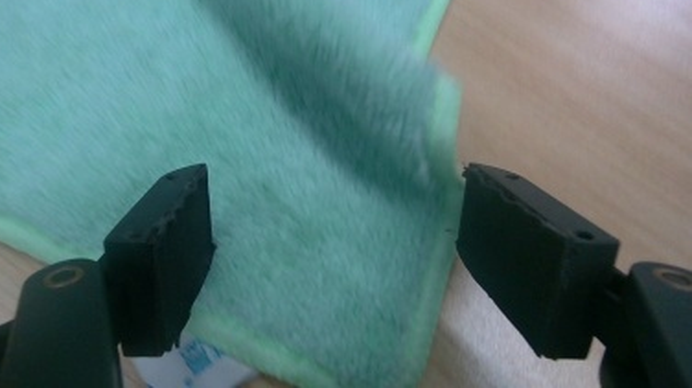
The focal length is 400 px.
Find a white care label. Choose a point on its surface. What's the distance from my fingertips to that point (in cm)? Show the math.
Where the fingertips would meet: at (332, 197), depth ≈ 11.2 cm
White care label: at (194, 365), depth ≈ 10.0 cm
Forward = object depth − fingertip depth = 10.0 − 11.2 = -1.2 cm
Right of the fingertips ≈ -3.6 cm
Down from the fingertips ≈ 4.2 cm
Straight-line distance = √(forward² + right² + down²) = √((-1.2)² + (-3.6)² + 4.2²) = 5.7 cm
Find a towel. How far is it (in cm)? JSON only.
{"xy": [118, 65], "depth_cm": 12.3}
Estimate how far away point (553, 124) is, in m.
0.12
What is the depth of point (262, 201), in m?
0.10
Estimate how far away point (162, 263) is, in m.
0.07
